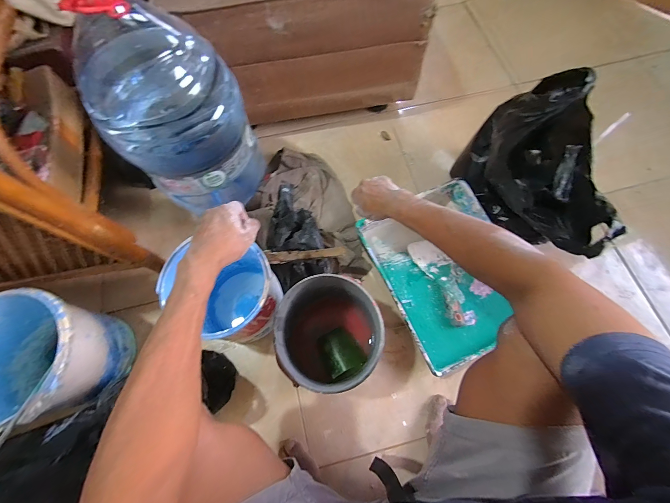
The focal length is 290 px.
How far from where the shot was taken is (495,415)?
300 mm

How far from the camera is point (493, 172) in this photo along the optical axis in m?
0.59

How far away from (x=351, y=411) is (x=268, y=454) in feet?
0.91

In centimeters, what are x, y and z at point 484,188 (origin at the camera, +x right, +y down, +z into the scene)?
(34.7, -14.6, 67.1)

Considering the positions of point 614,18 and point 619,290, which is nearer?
point 619,290

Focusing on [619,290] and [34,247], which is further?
[619,290]

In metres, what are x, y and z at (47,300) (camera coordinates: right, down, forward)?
(-0.466, 0.079, 0.466)

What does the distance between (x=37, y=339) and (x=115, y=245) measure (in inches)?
11.72

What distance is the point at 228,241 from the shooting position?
35.3 centimetres

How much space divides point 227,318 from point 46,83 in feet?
1.98

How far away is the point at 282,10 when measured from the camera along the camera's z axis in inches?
21.22

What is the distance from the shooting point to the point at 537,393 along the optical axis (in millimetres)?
271

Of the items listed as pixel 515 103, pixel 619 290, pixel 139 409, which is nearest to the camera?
pixel 139 409

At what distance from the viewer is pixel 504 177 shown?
565 millimetres

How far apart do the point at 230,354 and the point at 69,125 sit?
584 mm

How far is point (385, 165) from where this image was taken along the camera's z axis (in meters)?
0.78

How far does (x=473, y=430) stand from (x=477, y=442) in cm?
1.1

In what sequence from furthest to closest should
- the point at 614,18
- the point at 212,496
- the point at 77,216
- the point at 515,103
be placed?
the point at 614,18 → the point at 515,103 → the point at 77,216 → the point at 212,496

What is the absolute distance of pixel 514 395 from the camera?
28.7cm

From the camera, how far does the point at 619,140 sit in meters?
0.80

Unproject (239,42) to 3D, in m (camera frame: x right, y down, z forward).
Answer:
(-0.186, -0.404, 0.557)

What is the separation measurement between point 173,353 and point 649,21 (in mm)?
1323

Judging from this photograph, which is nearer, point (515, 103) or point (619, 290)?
point (515, 103)
